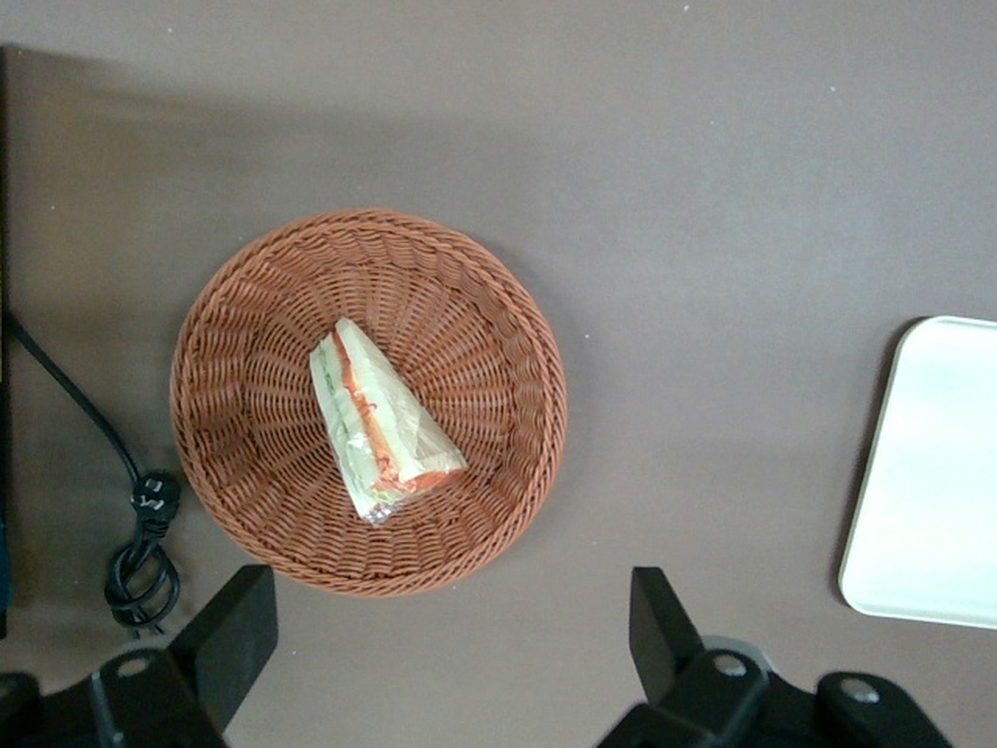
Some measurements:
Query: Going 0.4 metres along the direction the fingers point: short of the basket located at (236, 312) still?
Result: no
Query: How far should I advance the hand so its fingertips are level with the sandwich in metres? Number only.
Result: 0.236
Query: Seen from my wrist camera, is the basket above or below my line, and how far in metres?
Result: up: 0.056
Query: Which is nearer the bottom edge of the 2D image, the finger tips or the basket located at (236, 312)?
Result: the finger tips
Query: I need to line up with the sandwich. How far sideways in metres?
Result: left: 0.069
